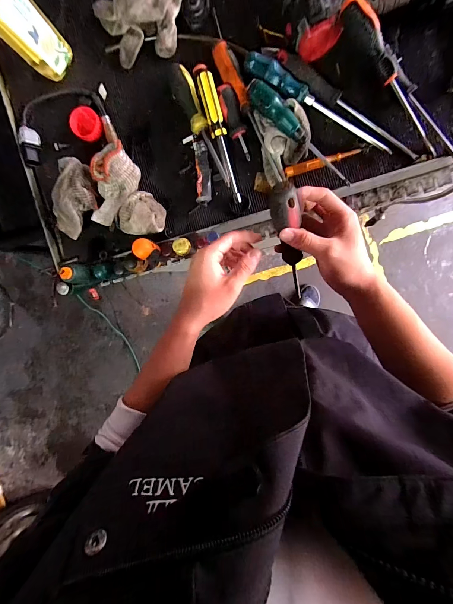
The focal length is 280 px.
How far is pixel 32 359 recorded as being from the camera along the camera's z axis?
1.626m

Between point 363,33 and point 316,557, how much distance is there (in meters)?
0.547

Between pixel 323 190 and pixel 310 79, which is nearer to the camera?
pixel 323 190

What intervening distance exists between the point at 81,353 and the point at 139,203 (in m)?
1.423

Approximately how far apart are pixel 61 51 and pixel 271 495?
0.637 meters

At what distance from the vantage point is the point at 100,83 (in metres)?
0.456

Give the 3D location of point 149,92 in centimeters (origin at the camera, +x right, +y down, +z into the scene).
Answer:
(-12.5, -34.1, 46.1)

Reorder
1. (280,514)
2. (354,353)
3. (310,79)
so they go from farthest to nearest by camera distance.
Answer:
(310,79) > (354,353) > (280,514)

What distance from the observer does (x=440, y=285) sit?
1.356 meters

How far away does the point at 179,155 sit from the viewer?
0.462 m

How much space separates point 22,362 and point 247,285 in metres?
1.365

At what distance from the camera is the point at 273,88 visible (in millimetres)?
400

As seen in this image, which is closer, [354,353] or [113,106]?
[354,353]

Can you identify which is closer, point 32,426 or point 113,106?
point 113,106

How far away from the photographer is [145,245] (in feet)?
1.363

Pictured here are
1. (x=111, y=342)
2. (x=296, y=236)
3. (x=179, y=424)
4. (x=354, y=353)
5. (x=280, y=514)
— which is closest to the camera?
(x=280, y=514)

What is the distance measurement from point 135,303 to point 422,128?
139.1 cm

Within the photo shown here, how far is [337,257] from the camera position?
1.072ft

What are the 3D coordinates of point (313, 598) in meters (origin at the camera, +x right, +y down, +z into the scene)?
(0.046, 0.157, 0.150)

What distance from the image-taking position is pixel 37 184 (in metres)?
0.486

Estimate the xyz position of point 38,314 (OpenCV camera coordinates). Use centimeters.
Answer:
(-106.9, 6.9, 160.7)

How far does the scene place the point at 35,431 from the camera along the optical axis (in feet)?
5.465
